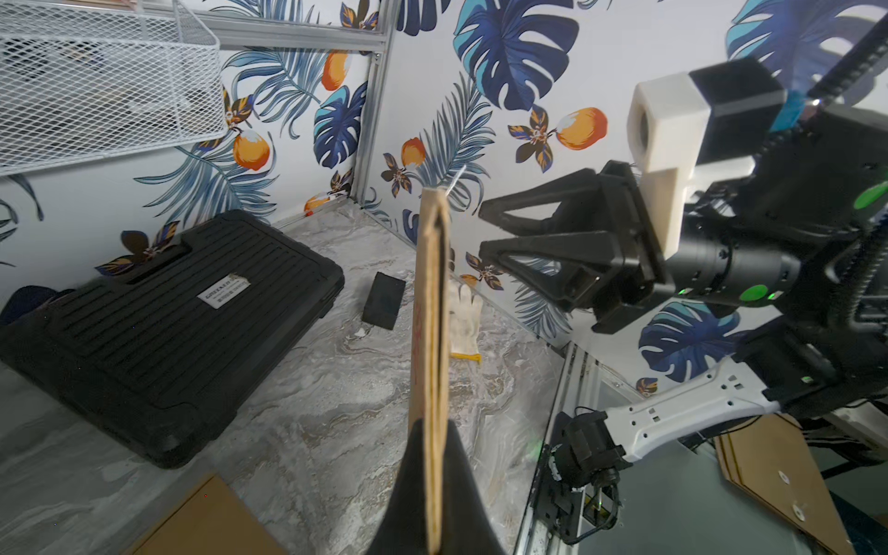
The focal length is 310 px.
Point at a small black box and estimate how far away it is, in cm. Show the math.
Pixel: (383, 300)
Opposite edges: (376, 325), (392, 276)
Apparent size = √((392 - 376)² + (325 - 276)²) = 52 px
Real size ≈ 11.2 cm
Distance = focal length · real size / apparent size = 310 · 11.2 / 52 = 66.8 cm
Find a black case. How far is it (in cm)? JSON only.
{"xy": [158, 327], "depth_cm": 43.2}
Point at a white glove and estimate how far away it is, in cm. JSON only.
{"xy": [463, 312], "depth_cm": 75.1}
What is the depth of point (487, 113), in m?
0.68
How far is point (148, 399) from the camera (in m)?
0.37
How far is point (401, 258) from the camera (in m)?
0.82
